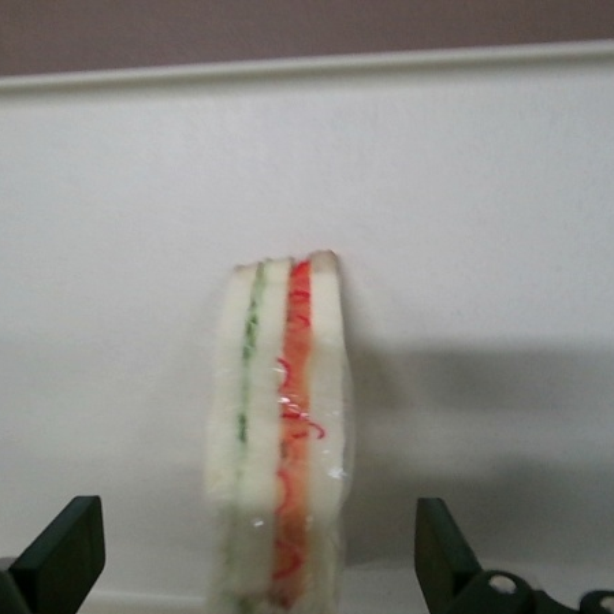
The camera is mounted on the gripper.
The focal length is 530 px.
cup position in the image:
Not visible
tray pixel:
(518, 205)
